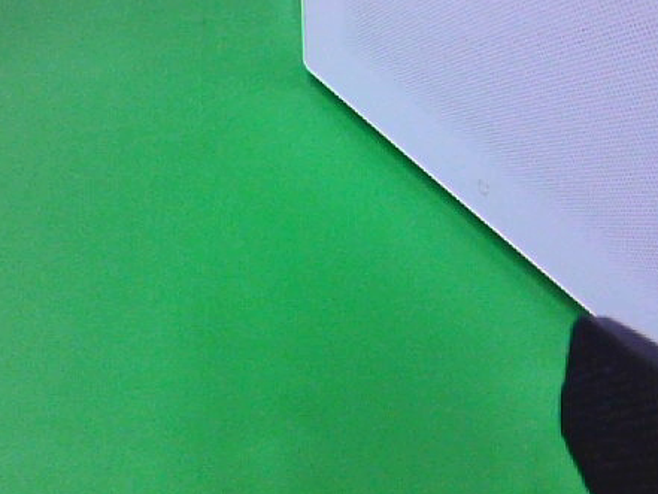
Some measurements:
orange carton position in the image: Orange carton not found
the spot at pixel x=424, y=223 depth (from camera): 18.3 inches
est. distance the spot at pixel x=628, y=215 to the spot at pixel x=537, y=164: 2.1 inches
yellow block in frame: No
